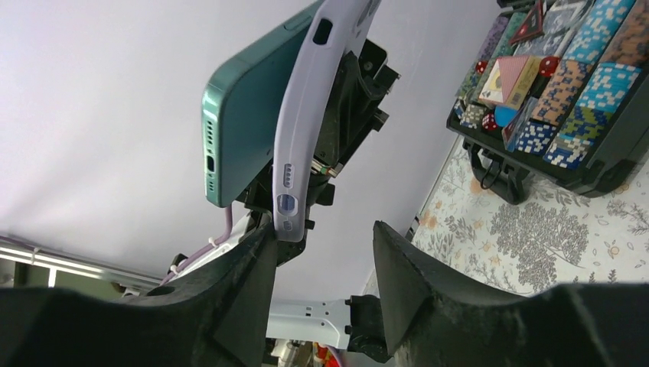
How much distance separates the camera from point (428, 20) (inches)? approximately 26.4 inches
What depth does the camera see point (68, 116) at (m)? approximately 0.692 metres
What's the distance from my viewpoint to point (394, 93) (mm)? approximately 718 millimetres
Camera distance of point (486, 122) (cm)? approximately 49.4 centimetres
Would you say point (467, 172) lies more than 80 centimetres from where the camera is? no
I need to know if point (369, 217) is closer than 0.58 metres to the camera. no
